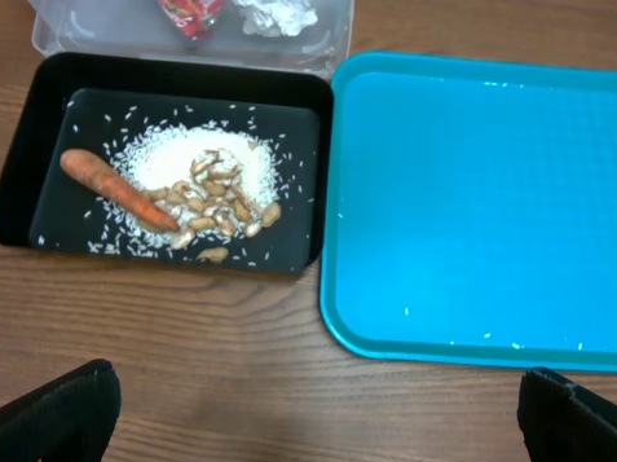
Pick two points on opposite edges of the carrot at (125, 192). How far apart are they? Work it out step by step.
Physical span: about 11.6 cm
Edge pixels: (64, 154), (177, 224)
Span in pixels = sqrt((177 - 64)^2 + (224 - 154)^2) = 133 px
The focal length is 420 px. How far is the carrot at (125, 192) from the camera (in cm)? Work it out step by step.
Depth = focal length * physical span / span in pixels = 420 * 11.6 / 133 = 36.6 cm
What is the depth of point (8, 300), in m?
0.349
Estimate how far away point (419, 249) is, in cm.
38.4
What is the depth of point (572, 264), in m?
0.387
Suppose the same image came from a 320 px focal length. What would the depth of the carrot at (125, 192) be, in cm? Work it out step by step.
Depth = focal length * physical span / span in pixels = 320 * 11.6 / 133 = 27.9 cm
